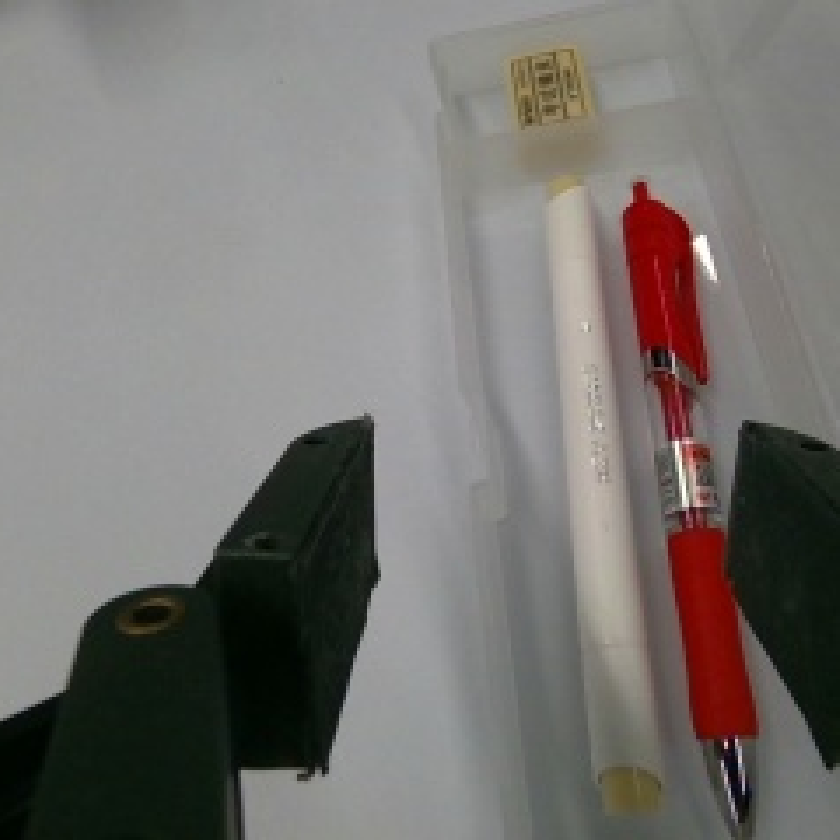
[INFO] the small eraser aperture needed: 2.0 centimetres
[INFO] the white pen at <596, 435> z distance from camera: 16.2 centimetres
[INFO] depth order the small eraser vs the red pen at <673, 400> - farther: The small eraser
